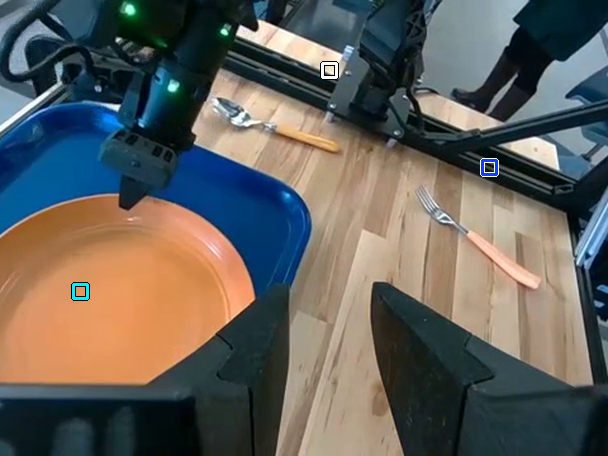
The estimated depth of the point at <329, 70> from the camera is 72.4 centimetres.
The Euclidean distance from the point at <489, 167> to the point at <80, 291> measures 60.1 centimetres.
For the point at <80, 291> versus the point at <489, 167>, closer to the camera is the point at <80, 291>.
